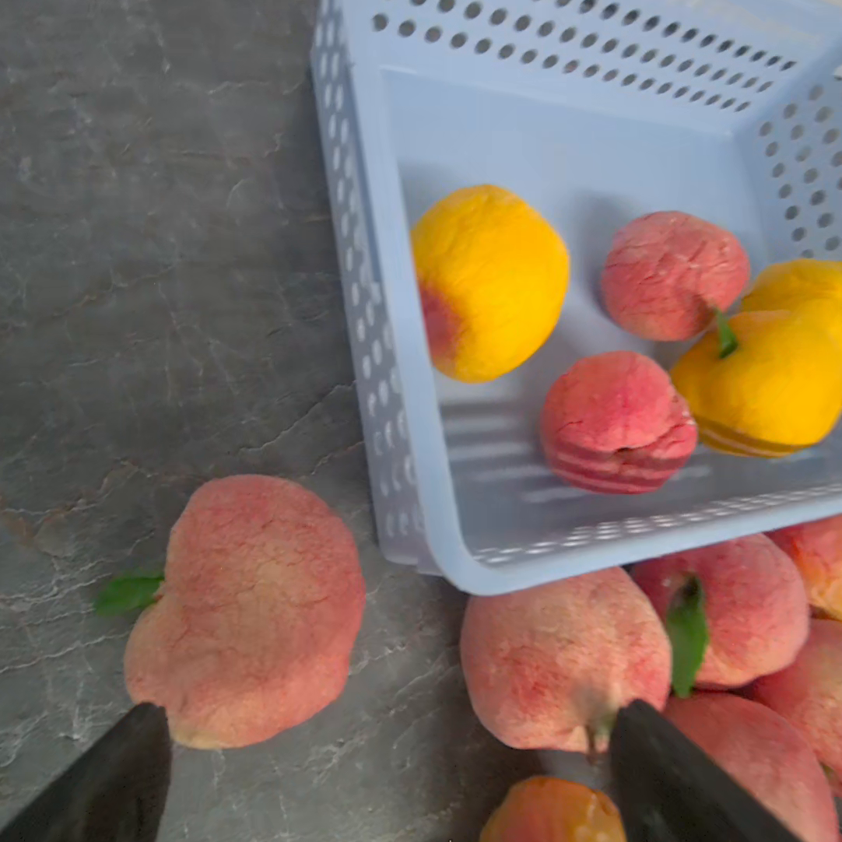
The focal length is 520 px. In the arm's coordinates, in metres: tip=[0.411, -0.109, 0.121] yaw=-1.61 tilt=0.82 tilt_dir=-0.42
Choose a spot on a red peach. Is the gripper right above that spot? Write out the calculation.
Red peach: pixel (244, 635)
Going straight down, the gripper lands at: (312, 676)
Error right in the image ≈ -0.019 m
Error up in the image ≈ 0.010 m
Image right, in the arm's axes = (cos(yaw), sin(yaw)) = (cos(-1.61), sin(-1.61)) = (-0.039, -0.999)
Image up, in the arm's axes = (-sin(yaw), cos(yaw)) = (0.999, -0.039)
Move = error right * image right + error up * image up = -0.019 * (-0.039, -0.999) + 0.010 * (0.999, -0.039) = (0.011, 0.019) m
Target = tip + move = (0.411, -0.109) + (0.011, 0.019) = (0.422, -0.090) m
Distance to move = sqrt(0.011^2 + 0.019^2) = 0.022 m
Lined up (within 0.02 m)? 0.022 >= 0.02, so no
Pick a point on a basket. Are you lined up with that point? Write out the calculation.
Basket: pixel (622, 87)
Going straight down, the gripper lands at: (312, 676)
Error right in the image ≈ 0.187 m
Error up in the image ≈ 0.294 m
Image right, in the arm's axes = (cos(yaw), sin(yaw)) = (cos(-1.61), sin(-1.61)) = (-0.039, -0.999)
Image up, in the arm's axes = (-sin(yaw), cos(yaw)) = (0.999, -0.039)
Move = error right * image right + error up * image up = 0.187 * (-0.039, -0.999) + 0.294 * (0.999, -0.039) = (0.286, -0.198) m
Target = tip + move = (0.411, -0.109) + (0.286, -0.198) = (0.697, -0.307) m
Distance to move = sqrt(0.286^2 + (-0.198)^2) = 0.348 m
Lined up (within 0.02 m)? 0.348 >= 0.02, so no
